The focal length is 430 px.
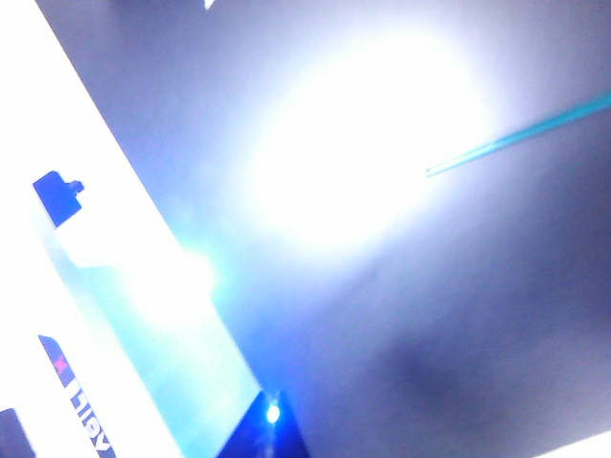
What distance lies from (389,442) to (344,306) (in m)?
0.043

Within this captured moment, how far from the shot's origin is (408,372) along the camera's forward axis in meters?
0.127

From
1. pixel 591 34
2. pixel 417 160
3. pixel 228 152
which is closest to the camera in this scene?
pixel 591 34

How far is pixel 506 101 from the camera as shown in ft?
0.340

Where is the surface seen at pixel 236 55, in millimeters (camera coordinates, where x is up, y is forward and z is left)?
(57, 143, 23)

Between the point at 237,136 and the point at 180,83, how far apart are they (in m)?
0.032

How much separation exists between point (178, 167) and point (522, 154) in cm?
11.6

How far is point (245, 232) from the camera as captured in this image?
15.2 centimetres

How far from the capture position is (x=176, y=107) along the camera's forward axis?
16.1cm

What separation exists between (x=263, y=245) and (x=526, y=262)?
0.080m

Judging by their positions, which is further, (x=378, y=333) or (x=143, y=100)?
(x=143, y=100)

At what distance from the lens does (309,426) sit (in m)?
0.148

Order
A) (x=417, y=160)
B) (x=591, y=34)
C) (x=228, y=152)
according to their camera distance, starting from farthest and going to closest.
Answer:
(x=228, y=152), (x=417, y=160), (x=591, y=34)

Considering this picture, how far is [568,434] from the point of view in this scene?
0.108 metres

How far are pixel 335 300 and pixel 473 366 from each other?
0.043 meters

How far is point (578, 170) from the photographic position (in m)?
0.098

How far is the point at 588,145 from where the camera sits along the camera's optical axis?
96mm

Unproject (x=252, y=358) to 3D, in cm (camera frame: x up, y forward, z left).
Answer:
(-4.7, 15.8, 1.9)

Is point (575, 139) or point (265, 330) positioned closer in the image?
point (575, 139)

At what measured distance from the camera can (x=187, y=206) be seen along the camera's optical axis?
165 mm

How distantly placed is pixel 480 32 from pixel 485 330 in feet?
0.245

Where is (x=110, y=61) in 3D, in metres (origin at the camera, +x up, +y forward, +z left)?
(0.067, 0.176, 0.078)
